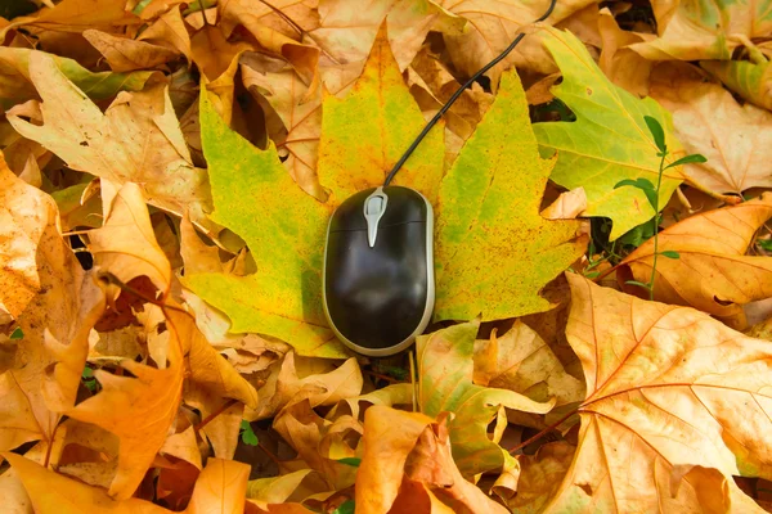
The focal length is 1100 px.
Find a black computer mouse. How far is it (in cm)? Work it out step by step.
Position in the image: (380, 270)
Edge pixels: (372, 356), (386, 186)
Apparent size = √((386 − 372)² + (356 − 186)²) = 171 px
Actual size ≈ 9.8 cm
Depth = focal length × actual size / apparent size = 1100 × 9.8 / 171 = 63.0 cm
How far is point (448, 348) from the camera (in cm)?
60.1
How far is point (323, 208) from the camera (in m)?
0.667
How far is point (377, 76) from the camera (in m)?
0.663
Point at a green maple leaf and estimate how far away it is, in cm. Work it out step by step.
Position in the image: (363, 157)
Edge pixels: (212, 219), (575, 222)
Apparent size = √((575 − 212)² + (222 − 219)²) = 363 px
Actual size ≈ 21.3 cm
Depth = focal length × actual size / apparent size = 1100 × 21.3 / 363 = 64.5 cm
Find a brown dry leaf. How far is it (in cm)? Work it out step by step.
Position in the image: (119, 139)
Edge pixels: (31, 77), (209, 193)
Apparent size = √((209 − 31)² + (193 − 77)²) = 212 px
Actual size ≈ 12.8 cm
Depth = focal length × actual size / apparent size = 1100 × 12.8 / 212 = 66.4 cm
